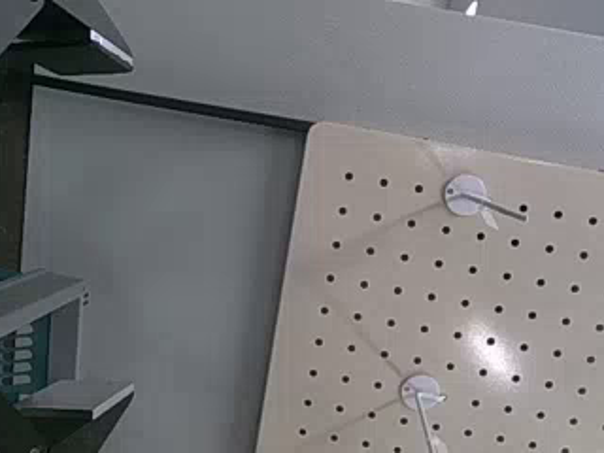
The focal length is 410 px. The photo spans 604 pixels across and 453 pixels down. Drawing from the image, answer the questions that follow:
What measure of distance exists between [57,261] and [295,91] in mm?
276

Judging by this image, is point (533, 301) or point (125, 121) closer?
point (533, 301)

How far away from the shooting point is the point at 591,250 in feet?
1.038

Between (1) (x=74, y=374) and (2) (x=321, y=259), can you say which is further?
(2) (x=321, y=259)

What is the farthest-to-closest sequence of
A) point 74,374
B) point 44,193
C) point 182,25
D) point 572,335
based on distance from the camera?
point 44,193
point 182,25
point 572,335
point 74,374

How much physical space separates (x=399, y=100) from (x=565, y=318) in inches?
9.17

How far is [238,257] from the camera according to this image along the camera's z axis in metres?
0.384

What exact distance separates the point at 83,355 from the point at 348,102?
0.351 m

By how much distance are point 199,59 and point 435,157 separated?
0.221m

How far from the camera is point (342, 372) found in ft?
1.166

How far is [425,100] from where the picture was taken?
1.143 ft

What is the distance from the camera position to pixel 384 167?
330mm

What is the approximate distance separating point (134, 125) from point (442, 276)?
0.302 m

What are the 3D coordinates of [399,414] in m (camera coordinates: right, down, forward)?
(0.086, 0.167, 0.353)

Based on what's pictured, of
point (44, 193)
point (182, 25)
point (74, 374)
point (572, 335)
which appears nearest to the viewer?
point (74, 374)

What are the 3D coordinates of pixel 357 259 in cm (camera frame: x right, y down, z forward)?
(4.7, 2.8, 34.2)

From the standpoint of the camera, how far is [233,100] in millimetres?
368

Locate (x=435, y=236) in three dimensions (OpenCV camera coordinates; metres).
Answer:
(0.110, 0.009, 0.331)

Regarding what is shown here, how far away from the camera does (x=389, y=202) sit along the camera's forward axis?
33.3cm

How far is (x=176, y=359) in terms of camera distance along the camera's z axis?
404 mm

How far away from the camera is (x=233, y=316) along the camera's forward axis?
1.283 ft

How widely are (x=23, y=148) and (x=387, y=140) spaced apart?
330 millimetres

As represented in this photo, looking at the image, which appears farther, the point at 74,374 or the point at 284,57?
the point at 284,57
